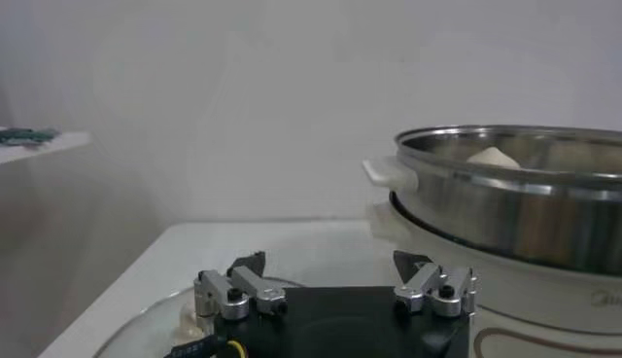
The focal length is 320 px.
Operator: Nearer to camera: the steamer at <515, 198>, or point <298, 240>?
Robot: steamer at <515, 198>
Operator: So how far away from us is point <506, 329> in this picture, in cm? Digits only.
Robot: 27.2
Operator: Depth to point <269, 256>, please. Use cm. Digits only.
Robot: 55.8
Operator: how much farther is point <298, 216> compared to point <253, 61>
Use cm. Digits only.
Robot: 9.3
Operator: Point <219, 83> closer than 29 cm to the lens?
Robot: Nope.
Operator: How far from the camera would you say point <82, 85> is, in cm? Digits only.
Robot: 62.3
